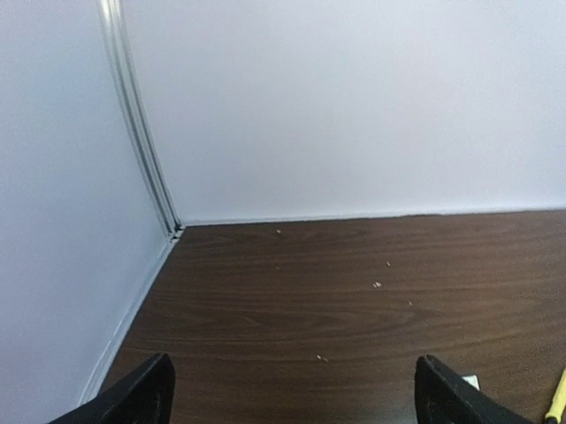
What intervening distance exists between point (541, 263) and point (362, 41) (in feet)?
1.582

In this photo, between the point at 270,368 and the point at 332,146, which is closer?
the point at 270,368

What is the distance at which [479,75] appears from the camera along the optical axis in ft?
1.368

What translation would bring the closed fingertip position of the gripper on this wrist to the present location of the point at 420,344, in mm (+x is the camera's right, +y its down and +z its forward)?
(155, 95, 222)

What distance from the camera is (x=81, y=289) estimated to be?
348 millimetres

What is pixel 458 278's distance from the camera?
0.391 m

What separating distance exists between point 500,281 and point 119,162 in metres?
0.669

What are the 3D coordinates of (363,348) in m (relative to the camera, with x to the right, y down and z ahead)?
(0.087, 0.151, 0.324)

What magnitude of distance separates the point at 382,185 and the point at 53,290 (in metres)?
0.558

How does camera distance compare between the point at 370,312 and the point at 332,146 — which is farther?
the point at 332,146

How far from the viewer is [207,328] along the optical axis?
373 millimetres

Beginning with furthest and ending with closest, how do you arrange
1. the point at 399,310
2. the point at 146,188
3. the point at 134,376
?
the point at 146,188 > the point at 399,310 > the point at 134,376

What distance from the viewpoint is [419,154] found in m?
0.498

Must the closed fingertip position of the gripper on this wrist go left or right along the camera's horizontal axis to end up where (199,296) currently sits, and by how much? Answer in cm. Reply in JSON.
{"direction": "left", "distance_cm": 13.9}

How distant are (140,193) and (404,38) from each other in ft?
1.840

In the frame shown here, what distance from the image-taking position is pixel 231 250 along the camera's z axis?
1.685ft

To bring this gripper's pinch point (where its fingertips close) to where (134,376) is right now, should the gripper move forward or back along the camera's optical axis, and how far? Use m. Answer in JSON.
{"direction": "back", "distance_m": 0.021}

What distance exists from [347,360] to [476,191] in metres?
0.428

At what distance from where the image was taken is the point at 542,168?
0.471 m

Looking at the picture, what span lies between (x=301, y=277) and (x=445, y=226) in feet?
0.943

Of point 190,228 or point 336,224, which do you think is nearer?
point 336,224

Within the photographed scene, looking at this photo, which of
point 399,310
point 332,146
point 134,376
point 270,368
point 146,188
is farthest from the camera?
point 146,188

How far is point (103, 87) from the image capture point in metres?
0.418

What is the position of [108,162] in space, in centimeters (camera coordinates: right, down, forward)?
(-31.4, -10.1, 44.1)

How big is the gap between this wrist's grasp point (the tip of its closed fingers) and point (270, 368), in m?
0.252

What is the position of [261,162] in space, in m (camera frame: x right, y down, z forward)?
(-0.054, -0.108, 0.540)

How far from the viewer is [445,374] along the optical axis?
0.074 meters
